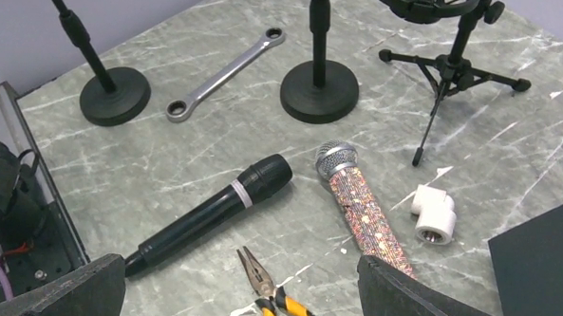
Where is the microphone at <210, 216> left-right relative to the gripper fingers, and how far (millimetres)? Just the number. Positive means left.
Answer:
48
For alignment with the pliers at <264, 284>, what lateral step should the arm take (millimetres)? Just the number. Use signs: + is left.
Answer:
-15
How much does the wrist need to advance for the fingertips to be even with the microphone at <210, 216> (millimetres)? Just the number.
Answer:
225
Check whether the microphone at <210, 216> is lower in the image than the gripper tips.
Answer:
no
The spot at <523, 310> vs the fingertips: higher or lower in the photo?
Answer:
lower
